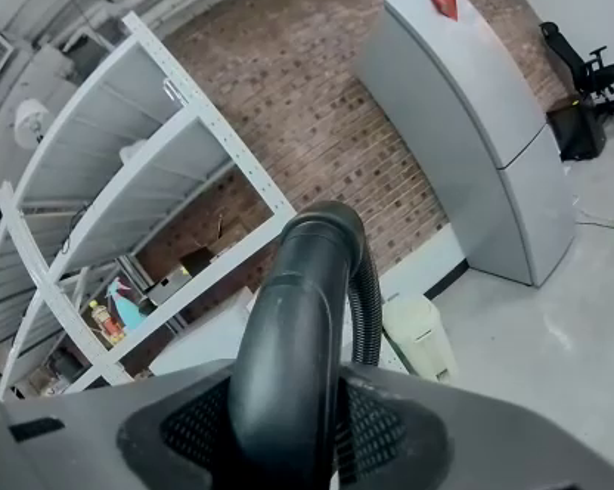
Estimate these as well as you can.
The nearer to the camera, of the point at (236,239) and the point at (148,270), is the point at (236,239).
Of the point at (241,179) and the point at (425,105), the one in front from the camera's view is the point at (425,105).
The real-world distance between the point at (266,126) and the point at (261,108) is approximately 12 centimeters.
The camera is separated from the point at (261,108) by 117 centimeters.
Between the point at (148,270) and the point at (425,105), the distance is 179 centimeters.
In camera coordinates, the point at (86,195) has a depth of 94 centimeters.
